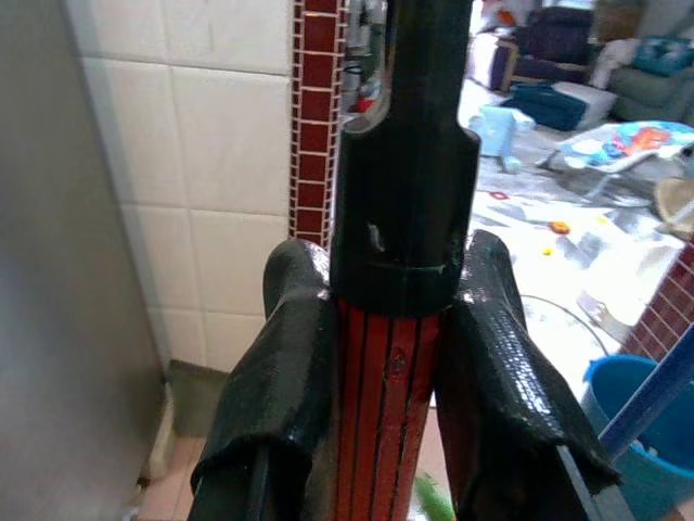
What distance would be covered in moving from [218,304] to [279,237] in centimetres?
21.1

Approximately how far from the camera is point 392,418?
85 millimetres

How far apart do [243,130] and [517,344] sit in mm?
698

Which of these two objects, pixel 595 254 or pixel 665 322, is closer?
pixel 665 322

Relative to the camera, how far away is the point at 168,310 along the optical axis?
2.985 feet

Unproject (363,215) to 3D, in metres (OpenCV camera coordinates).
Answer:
(0.002, -0.006, 0.067)

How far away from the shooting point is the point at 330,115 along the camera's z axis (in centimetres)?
67.9

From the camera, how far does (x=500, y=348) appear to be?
0.208ft

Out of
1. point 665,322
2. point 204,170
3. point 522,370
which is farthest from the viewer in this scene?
point 665,322

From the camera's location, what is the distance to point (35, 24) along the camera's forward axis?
1.672 ft

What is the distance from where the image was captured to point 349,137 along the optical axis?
6.5 centimetres

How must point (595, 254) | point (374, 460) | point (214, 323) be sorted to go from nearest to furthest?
1. point (374, 460)
2. point (214, 323)
3. point (595, 254)

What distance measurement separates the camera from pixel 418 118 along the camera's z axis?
61mm

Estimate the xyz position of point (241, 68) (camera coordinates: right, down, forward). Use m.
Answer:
(-0.158, -0.277, 0.651)

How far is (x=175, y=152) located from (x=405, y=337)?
0.740 m

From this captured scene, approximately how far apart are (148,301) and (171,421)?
255mm

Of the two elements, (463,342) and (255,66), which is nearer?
(463,342)

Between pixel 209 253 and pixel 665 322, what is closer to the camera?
pixel 209 253

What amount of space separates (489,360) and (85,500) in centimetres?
79.4

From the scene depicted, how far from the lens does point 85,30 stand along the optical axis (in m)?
0.629

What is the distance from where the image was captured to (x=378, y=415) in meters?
0.085

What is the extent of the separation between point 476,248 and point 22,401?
60.2cm

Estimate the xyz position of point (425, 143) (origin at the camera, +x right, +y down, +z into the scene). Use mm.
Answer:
(11, -16, 62)
